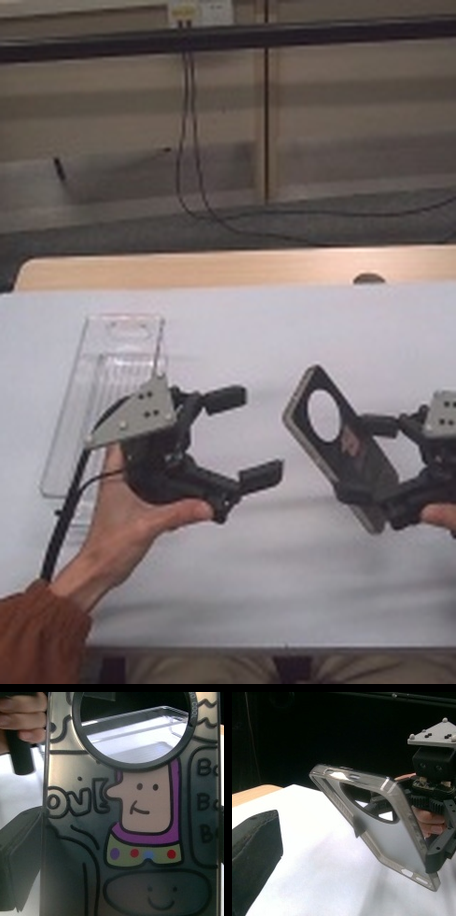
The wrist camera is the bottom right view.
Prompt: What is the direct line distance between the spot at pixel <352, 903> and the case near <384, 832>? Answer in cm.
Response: 11.7 cm

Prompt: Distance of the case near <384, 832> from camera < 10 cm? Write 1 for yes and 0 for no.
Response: 0

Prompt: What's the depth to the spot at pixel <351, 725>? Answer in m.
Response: 1.261 m

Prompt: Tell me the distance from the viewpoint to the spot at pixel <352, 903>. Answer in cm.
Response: 24.6 cm

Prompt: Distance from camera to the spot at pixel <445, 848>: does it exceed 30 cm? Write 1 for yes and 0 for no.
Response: 0

